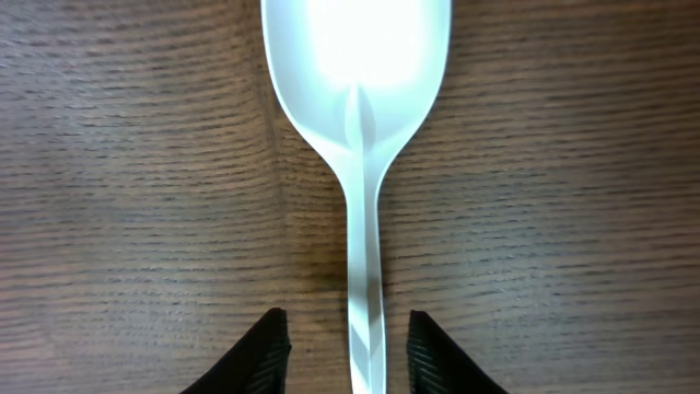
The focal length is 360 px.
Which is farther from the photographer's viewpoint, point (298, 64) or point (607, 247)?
point (607, 247)

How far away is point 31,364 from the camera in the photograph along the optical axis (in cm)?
11.0

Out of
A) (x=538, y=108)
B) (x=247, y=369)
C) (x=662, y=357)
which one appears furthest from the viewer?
(x=662, y=357)

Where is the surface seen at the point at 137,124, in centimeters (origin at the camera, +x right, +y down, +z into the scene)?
(-5.2, -1.8, 8.7)

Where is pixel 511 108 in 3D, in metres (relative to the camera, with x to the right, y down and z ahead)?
(0.042, -0.022, 0.091)

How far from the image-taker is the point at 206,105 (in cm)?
8.6

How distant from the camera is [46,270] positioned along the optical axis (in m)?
0.10

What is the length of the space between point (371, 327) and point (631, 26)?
4.11 inches

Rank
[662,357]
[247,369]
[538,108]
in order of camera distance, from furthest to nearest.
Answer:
[662,357], [538,108], [247,369]

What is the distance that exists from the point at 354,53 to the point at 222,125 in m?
0.04

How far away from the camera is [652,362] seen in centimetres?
12.5

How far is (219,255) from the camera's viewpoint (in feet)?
0.33

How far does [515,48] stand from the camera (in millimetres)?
86

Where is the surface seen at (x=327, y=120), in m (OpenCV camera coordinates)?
(-0.005, -0.018, 0.084)

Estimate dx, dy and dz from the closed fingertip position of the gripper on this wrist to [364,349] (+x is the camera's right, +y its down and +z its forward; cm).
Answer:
(0.6, 1.3, 1.5)

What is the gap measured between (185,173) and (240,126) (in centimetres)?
1.9

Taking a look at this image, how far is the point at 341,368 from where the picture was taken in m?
0.12

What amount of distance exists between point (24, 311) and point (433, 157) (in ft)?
0.41

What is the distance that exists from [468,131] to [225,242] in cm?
7.2

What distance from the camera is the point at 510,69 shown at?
8.8 cm

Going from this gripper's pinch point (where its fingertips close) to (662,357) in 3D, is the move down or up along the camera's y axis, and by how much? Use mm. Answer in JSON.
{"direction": "down", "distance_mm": 22}

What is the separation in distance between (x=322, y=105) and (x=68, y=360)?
11.3 centimetres

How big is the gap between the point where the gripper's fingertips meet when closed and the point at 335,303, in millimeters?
14

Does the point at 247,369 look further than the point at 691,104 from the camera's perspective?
No

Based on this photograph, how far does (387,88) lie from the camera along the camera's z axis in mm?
82

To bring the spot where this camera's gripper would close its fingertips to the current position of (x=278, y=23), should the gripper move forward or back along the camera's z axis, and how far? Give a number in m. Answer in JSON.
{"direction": "back", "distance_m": 0.017}
